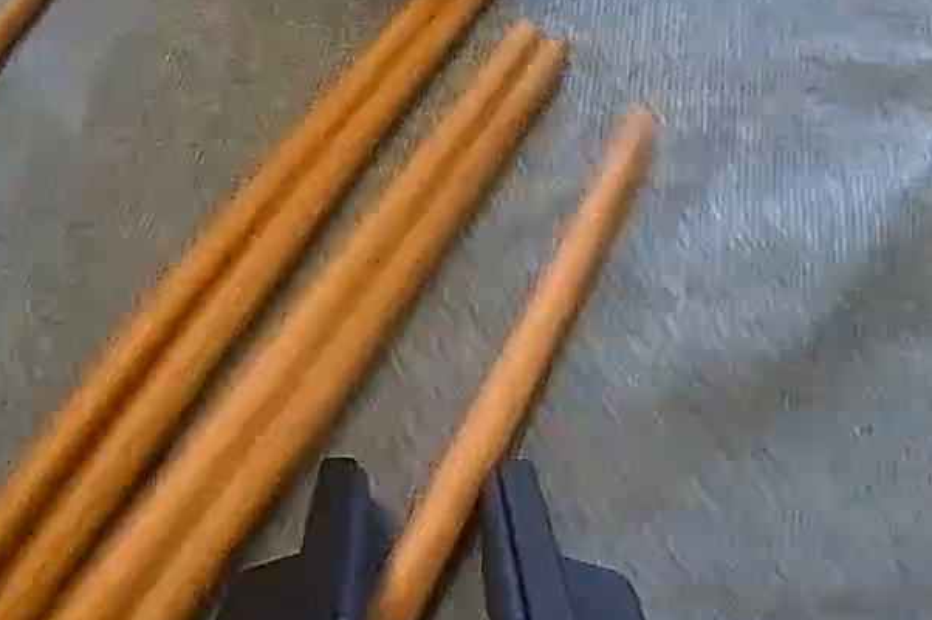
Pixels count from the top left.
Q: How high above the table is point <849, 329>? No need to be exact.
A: Relative to the table, the height of point <849, 329> is 0 mm.
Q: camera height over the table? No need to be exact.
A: The camera is 129 mm above the table.
